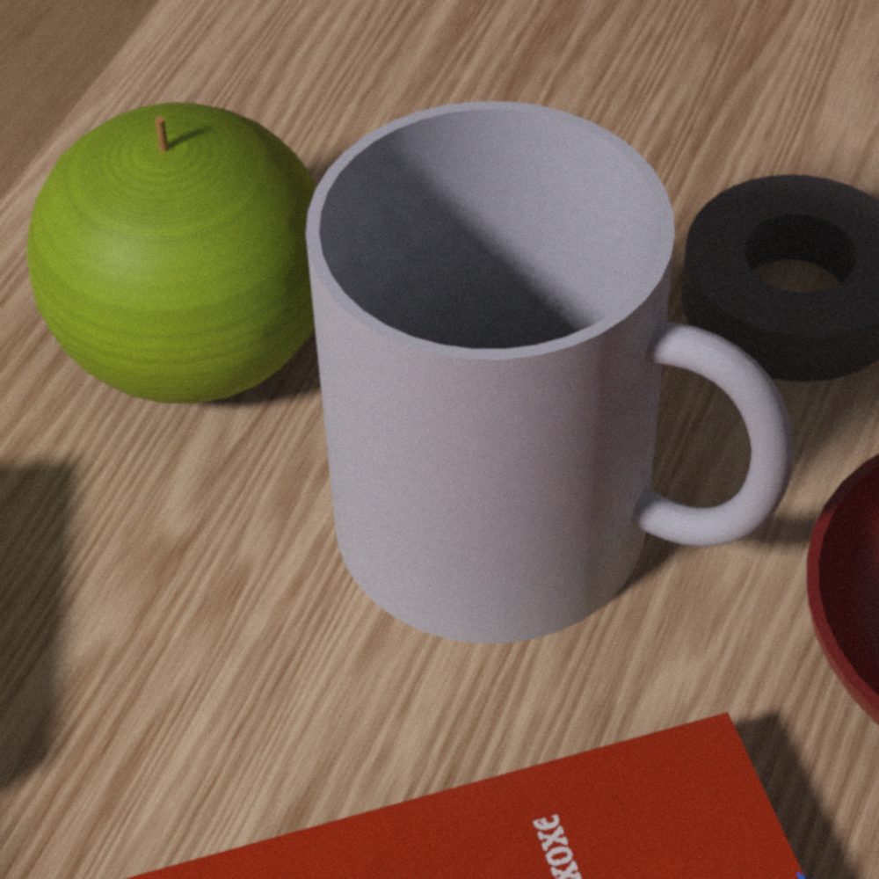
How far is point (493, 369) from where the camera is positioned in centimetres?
44.2

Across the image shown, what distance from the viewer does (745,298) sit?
1.884ft

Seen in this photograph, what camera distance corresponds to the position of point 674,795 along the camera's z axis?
1.562ft

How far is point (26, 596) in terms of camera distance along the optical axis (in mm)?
537

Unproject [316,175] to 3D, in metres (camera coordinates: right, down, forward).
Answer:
(-0.039, -0.083, 0.638)

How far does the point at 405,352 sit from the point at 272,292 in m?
0.10

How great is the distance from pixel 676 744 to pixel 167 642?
0.14 m

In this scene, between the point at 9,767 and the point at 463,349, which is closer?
the point at 463,349

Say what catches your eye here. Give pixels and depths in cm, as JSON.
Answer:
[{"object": "mug", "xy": [517, 436], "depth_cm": 46.0}]

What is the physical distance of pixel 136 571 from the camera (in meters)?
0.54

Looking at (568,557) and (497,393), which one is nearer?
(497,393)

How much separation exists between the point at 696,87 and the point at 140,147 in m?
0.21

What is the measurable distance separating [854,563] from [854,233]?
4.52 inches

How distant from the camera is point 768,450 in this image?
0.47 metres

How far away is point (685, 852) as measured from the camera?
0.47 m

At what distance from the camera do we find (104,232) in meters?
0.52

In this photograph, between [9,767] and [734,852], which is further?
[9,767]

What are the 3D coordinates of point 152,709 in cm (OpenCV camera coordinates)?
(-7.3, 6.8, 51.3)
